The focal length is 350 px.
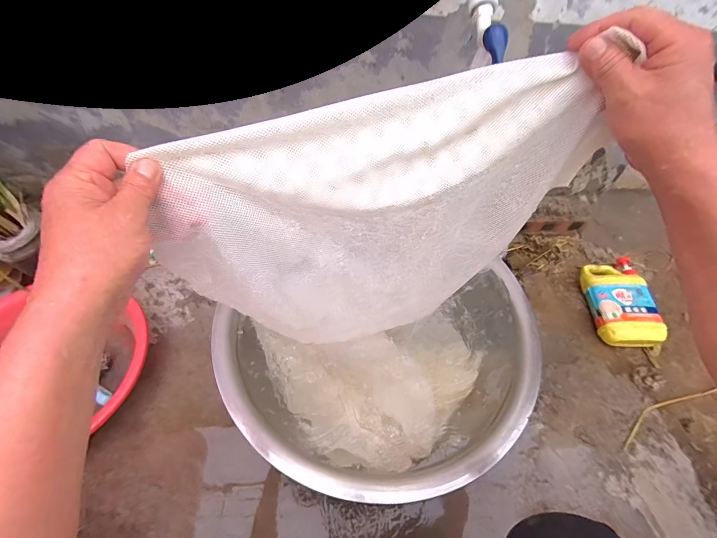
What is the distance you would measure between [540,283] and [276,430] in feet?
2.80

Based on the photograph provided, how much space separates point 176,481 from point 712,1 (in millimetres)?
1318

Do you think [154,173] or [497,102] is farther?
[497,102]

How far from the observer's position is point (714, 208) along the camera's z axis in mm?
253

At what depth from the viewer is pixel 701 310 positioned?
283 millimetres

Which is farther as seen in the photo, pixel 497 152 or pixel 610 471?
pixel 610 471

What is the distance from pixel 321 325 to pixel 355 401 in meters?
0.15

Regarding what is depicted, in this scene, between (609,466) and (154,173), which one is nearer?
(154,173)

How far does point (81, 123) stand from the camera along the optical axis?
0.79 meters

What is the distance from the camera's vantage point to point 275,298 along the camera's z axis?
1.389 feet

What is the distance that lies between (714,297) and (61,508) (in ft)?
1.54

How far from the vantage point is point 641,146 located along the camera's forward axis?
269 mm

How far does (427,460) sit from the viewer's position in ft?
1.80

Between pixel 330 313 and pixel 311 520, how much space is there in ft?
1.37

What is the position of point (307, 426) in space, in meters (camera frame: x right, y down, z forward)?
(-0.080, 0.249, 0.552)

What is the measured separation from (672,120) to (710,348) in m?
0.19

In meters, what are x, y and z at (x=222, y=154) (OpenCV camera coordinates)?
(-0.113, -0.096, 0.292)

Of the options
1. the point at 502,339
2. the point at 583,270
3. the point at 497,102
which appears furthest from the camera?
the point at 583,270

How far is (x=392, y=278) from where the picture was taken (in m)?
0.48

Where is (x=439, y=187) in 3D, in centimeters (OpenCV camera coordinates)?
(8.1, -8.2, 34.8)

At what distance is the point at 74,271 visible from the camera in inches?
8.58

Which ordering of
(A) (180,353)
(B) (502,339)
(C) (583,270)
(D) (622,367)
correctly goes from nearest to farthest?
1. (B) (502,339)
2. (A) (180,353)
3. (D) (622,367)
4. (C) (583,270)

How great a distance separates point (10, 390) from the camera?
0.630 feet
